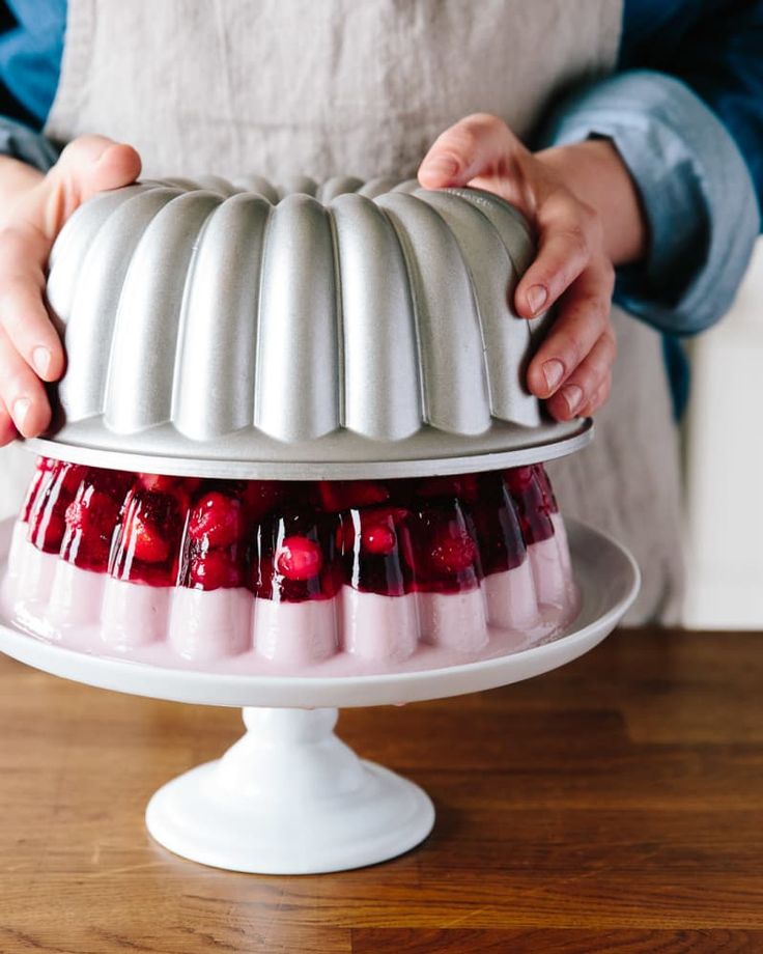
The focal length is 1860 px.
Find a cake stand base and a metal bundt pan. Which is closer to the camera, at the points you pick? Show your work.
Cake stand base: pixel (289, 802), depth ≈ 90.6 cm
Metal bundt pan: pixel (298, 332), depth ≈ 79.6 cm
Compare the depths: 79.6 < 90.6
Closer: metal bundt pan
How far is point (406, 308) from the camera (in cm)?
81.0
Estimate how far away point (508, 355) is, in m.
0.84
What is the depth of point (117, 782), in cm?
96.0
